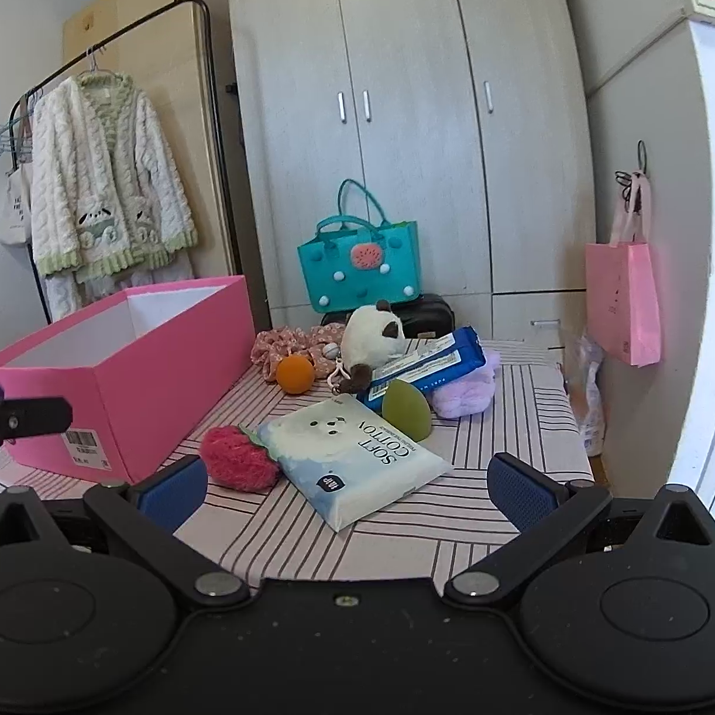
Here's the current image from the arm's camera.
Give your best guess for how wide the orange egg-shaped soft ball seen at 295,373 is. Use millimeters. 39
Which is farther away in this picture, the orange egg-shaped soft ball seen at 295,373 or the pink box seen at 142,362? orange egg-shaped soft ball
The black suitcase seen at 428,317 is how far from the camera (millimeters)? 1098
